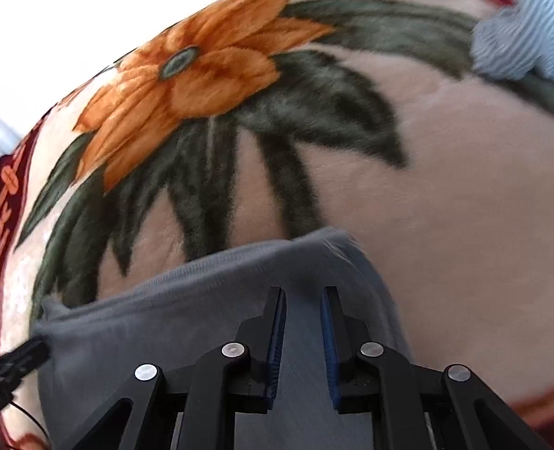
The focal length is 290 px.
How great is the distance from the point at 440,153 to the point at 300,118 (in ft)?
0.35

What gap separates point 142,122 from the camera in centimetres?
34.7

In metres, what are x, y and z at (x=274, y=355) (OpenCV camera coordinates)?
(-0.001, 0.039, 0.079)

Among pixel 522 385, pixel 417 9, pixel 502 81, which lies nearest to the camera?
pixel 522 385

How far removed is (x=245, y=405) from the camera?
2.57 inches

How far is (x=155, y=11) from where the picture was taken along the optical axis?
20.60 inches

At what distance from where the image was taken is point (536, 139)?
13.8 centimetres

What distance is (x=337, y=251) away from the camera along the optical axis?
0.13 m

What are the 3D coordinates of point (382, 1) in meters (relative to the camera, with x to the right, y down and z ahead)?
(0.146, -0.332, 0.303)

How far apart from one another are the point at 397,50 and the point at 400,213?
0.606 ft

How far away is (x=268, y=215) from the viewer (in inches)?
6.96

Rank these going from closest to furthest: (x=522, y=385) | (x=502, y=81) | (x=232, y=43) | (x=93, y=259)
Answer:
1. (x=522, y=385)
2. (x=502, y=81)
3. (x=93, y=259)
4. (x=232, y=43)

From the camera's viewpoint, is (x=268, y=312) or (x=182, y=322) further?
(x=182, y=322)

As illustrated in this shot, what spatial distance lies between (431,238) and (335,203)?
59 mm

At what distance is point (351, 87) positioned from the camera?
0.21 meters

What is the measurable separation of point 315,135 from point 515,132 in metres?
0.15

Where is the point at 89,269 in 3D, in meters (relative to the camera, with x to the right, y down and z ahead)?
(-0.177, 0.042, 0.225)

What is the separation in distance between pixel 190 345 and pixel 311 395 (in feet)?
0.23

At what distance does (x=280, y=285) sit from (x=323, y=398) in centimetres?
6.2

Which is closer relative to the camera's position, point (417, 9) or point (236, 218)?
point (236, 218)

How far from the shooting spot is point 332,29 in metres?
0.29

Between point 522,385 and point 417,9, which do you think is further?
point 417,9

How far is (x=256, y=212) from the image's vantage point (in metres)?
0.18
